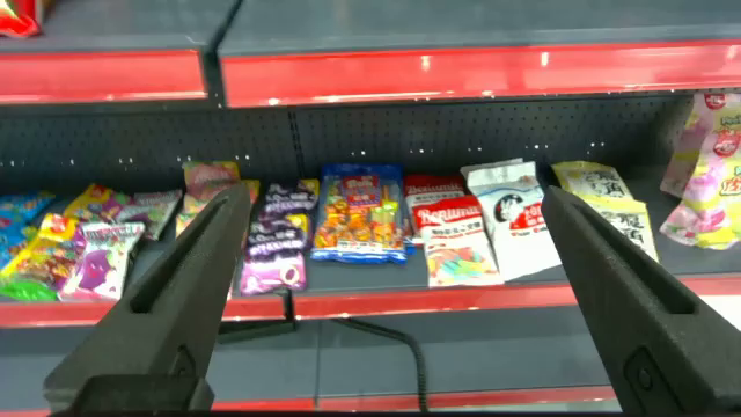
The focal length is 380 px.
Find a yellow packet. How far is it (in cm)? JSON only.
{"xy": [587, 178], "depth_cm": 77.5}
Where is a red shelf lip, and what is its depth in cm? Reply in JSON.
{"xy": [464, 73], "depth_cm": 32.1}
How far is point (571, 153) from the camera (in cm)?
80.7
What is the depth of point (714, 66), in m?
0.325
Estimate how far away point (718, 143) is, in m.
0.599
